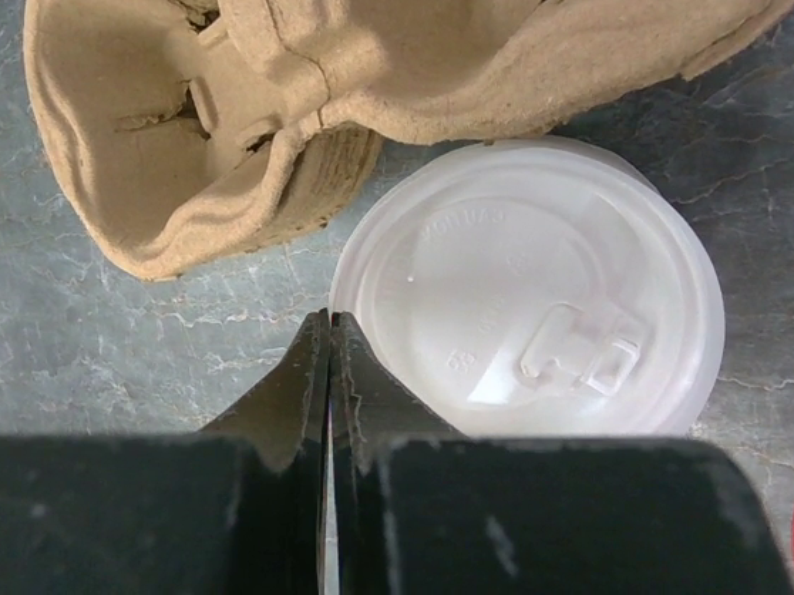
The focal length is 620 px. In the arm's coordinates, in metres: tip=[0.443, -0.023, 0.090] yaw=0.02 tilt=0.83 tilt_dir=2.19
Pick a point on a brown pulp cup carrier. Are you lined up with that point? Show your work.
Brown pulp cup carrier: pixel (258, 39)
Going straight down, the gripper lands at: (376, 300)
Error right in the picture ~ -0.019 m
Error up in the picture ~ 0.067 m
Picture right, in the arm's axes = (cos(yaw), sin(yaw)) = (cos(0.02), sin(0.02)) = (1.000, 0.020)
Picture up, in the arm's axes = (-sin(yaw), cos(yaw)) = (-0.020, 1.000)
Move = error right * picture right + error up * picture up = -0.019 * (1.000, 0.020) + 0.067 * (-0.020, 1.000) = (-0.020, 0.067) m
Target = tip + move = (0.443, -0.023) + (-0.020, 0.067) = (0.423, 0.044) m
Distance to move = sqrt((-0.020)**2 + 0.067**2) = 0.070 m
Lined up (within 0.02 m)? 0.070 >= 0.02, so no
